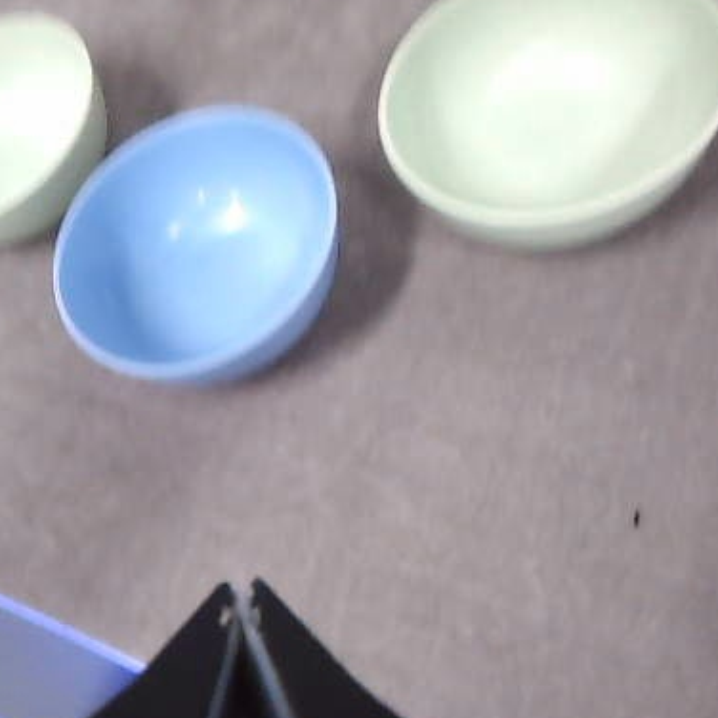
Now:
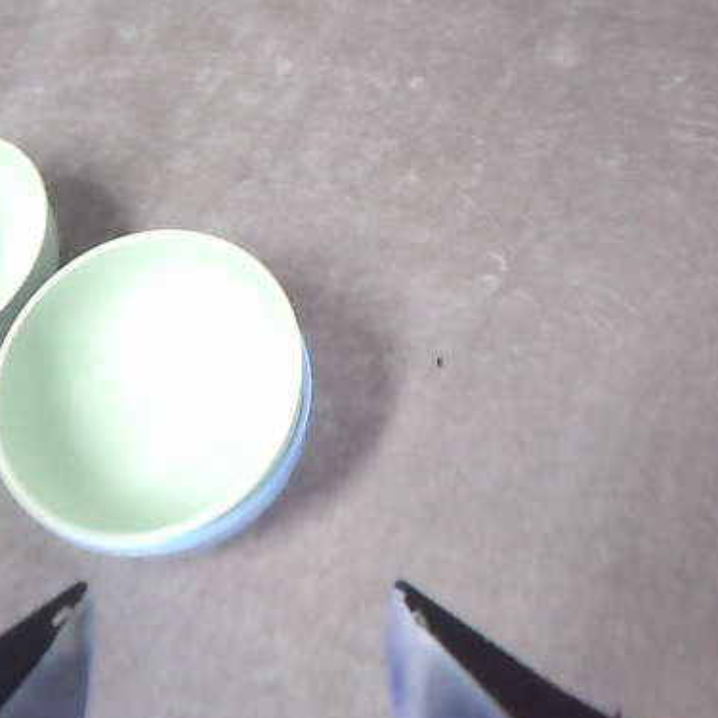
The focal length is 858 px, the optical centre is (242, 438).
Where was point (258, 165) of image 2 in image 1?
[299, 31]
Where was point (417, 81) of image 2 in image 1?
out of view
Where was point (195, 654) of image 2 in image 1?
[231, 478]
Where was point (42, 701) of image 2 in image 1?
on the gripper
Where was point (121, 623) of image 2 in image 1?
[163, 455]
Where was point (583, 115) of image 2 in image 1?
out of view
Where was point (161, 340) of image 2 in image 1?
[201, 196]
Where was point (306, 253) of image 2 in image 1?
[343, 109]
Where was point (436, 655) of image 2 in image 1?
on the gripper
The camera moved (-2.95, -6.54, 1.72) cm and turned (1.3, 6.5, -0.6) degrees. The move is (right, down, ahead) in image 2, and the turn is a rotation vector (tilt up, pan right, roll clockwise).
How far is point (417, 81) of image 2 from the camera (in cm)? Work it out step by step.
In image 1: out of view, so can't triangulate
Estimated depth: about 45.7 cm
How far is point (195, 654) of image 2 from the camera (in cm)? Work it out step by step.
In image 1: (231, 478)
Lens distortion: small
Corrected for the turn = (231, 478) rotated by (-1.3, -6.5, 0.6) degrees = (132, 497)
Shift in y = 497 - 654 = -157 px
Pixels from centre = 497 - 438 = 59 px
Depth = (focal length * move down - pixels from centre * move ahead) / shift = (858 * (-6.54) - 59 * 1.72) / (-157) = (-5611.32 - 101.48) / (-157) = -5712.8 / (-157) = 36.4 cm
